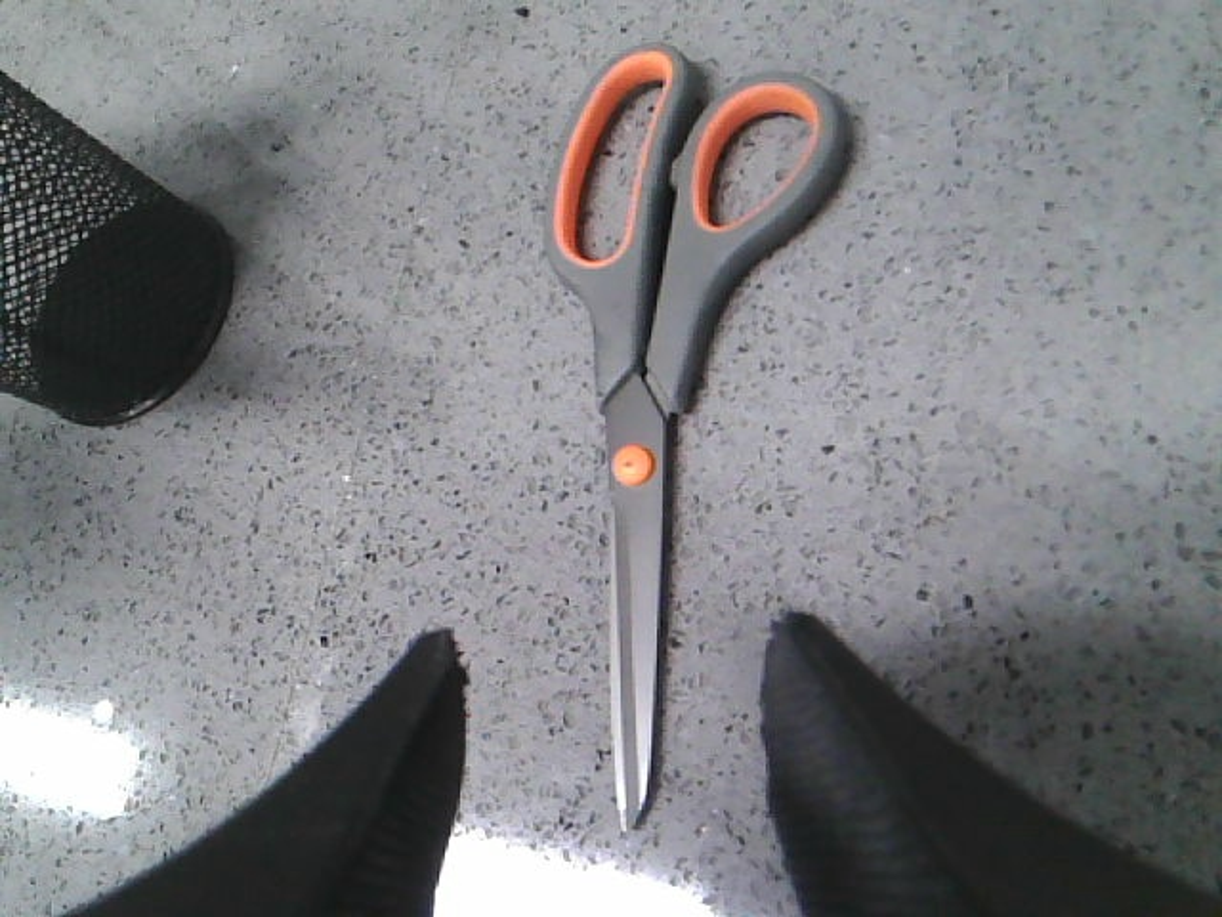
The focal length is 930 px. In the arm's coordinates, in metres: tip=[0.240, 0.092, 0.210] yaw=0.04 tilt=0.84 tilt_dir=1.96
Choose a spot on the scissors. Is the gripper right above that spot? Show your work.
Scissors: pixel (655, 297)
Where the gripper would land: (790, 754)
Gap right in the image: about -0.020 m
Gap up in the image: about 0.113 m
Image right, in the arm's axes = (cos(yaw), sin(yaw)) = (cos(0.04), sin(0.04)) = (0.999, 0.040)
Image up, in the arm's axes = (-sin(yaw), cos(yaw)) = (-0.040, 0.999)
Move = gap right * image right + gap up * image up = -0.020 * (0.999, 0.040) + 0.113 * (-0.040, 0.999) = (-0.025, 0.112) m
Target = tip + move = (0.240, 0.092) + (-0.025, 0.112) = (0.215, 0.204) m
Distance to move = sqrt((-0.025)^2 + 0.112^2) = 0.115 m
Lined up (within 0.02 m)? 0.115 >= 0.02, so no
